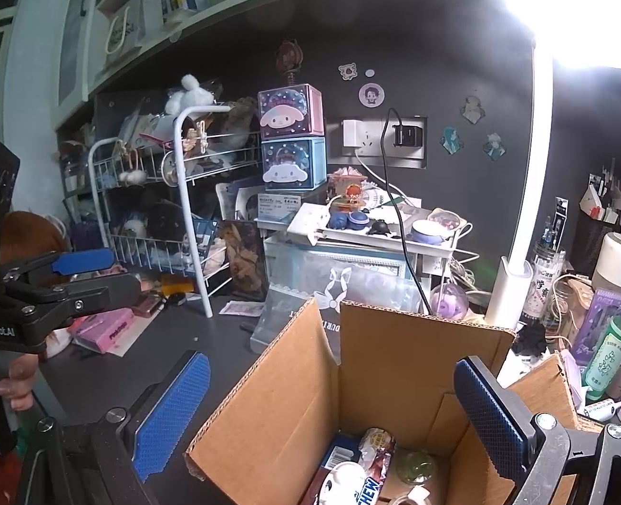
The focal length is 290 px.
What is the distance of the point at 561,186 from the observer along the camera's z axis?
37.4 centimetres

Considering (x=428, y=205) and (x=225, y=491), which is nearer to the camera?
(x=225, y=491)

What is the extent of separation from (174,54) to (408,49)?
1.490 feet

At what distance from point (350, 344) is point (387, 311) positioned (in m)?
0.047

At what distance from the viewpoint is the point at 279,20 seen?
389 millimetres

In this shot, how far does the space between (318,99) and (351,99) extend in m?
0.089

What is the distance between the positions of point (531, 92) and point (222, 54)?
0.618 m

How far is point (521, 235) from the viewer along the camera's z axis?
33.0 centimetres

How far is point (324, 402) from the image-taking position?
9.00 inches

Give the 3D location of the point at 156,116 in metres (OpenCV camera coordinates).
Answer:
(-0.284, -0.252, 0.445)

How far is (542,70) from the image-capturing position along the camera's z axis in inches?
8.53

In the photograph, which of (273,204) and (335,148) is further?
(335,148)

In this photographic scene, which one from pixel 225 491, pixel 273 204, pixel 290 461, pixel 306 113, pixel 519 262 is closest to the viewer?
pixel 225 491

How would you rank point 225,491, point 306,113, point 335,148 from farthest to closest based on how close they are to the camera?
point 335,148, point 306,113, point 225,491

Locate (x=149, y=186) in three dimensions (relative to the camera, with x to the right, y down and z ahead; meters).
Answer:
(-0.442, -0.185, 0.704)

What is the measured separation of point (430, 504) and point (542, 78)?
1.550ft

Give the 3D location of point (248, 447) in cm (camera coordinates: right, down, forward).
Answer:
(-3.7, 11.0, 13.8)

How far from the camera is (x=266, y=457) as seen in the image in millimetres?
152

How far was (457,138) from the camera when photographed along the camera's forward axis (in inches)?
17.99

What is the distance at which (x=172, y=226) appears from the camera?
49.5cm

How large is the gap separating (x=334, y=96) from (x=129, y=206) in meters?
0.567

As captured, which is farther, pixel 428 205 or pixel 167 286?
pixel 167 286

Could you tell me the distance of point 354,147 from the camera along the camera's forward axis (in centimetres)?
55.7
